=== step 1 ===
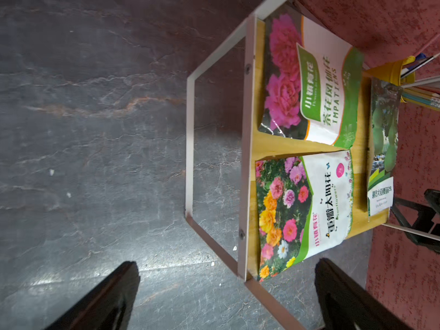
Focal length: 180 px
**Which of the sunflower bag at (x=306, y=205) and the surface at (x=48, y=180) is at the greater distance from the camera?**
The surface at (x=48, y=180).

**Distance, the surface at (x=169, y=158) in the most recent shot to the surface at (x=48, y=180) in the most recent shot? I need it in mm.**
Somewhere around 134 millimetres.

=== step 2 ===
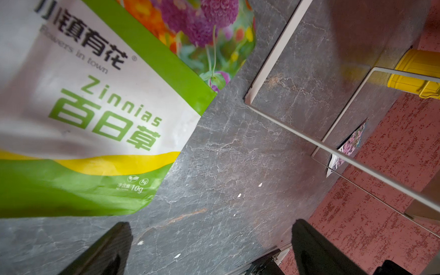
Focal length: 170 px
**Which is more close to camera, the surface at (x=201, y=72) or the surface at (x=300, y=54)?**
The closer one is the surface at (x=201, y=72).

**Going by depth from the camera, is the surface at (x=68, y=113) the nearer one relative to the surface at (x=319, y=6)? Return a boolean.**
True

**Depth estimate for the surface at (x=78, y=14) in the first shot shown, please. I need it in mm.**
I'd estimate 215 millimetres.

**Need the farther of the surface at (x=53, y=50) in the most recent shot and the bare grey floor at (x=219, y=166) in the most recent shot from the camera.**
The bare grey floor at (x=219, y=166) in the most recent shot, by depth.

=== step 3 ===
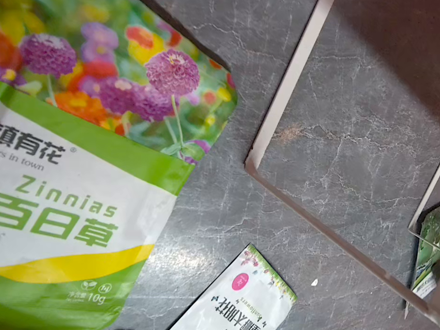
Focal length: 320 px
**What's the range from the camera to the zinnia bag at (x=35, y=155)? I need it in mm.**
About 173 millimetres.

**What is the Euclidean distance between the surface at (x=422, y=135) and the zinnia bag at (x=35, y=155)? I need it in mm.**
About 350 millimetres.

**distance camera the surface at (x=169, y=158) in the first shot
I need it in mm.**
The depth is 275 millimetres.

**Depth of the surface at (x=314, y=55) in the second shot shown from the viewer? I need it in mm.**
Approximately 208 millimetres.

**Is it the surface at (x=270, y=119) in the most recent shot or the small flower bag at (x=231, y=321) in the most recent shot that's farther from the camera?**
The small flower bag at (x=231, y=321) in the most recent shot is farther.

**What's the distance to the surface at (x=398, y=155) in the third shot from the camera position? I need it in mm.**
Estimated at 317 millimetres.

